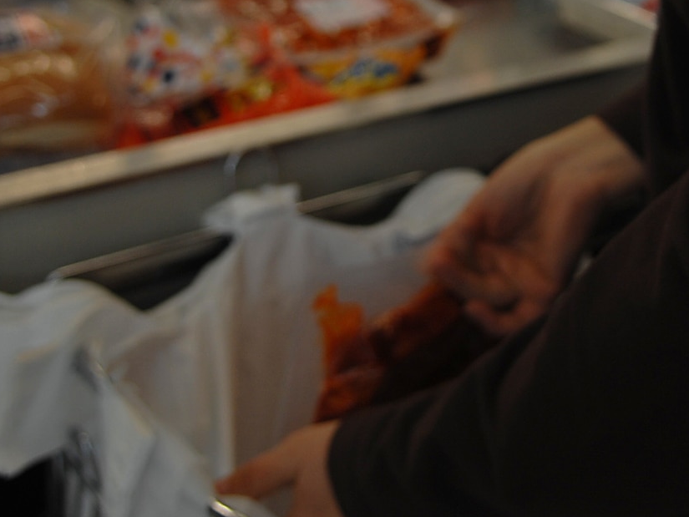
Identify the one closer to the camera: the surface at (193, 342) or the surface at (374, 54).
Answer:
the surface at (193, 342)
How far is the surface at (195, 195) from where the picture was taken in centimetres? Roughly is fine.
Answer:
98 cm
How far does the camera sit from the plastic food container located at (352, 28) in centimetres? Roughly is fine.
Answer:
114 cm
The plastic food container located at (352, 28) to the surface at (8, 220), how far in centimetres? Roughly is fine.
Answer:
36 cm
The surface at (8, 220): more than 40 cm from the lens or not?
Answer:
yes
